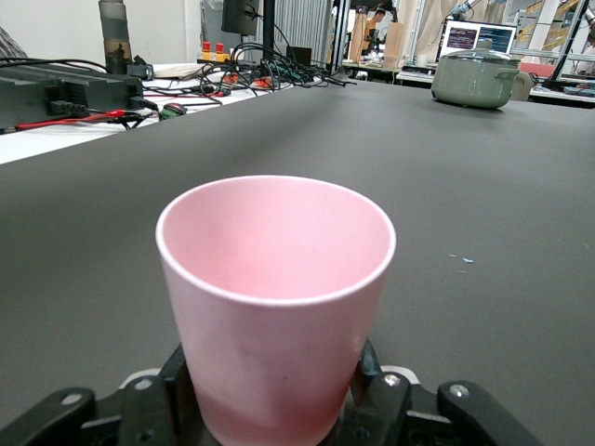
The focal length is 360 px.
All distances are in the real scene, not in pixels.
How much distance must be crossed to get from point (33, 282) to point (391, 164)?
15.77 inches

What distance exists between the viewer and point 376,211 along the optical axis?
0.119m

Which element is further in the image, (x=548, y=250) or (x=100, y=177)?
(x=100, y=177)

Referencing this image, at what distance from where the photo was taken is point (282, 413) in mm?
107

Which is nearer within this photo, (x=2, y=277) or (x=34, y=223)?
(x=2, y=277)

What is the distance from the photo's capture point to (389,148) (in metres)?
0.557

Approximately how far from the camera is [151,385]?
114 mm

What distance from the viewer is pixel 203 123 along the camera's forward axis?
0.588 metres

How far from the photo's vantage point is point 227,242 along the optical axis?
0.139 metres

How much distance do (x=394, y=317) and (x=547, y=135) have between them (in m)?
0.827

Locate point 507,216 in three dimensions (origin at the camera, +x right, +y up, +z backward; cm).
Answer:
(20.3, 1.0, -35.1)

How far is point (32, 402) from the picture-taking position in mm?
138

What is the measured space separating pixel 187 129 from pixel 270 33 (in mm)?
943

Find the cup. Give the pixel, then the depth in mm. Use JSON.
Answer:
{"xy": [280, 308], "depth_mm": 84}

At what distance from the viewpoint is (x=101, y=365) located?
0.509 feet

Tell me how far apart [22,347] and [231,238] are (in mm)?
111

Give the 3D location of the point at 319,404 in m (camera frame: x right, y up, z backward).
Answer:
(0.006, -0.055, -0.111)

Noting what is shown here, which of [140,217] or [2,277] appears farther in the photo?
[140,217]
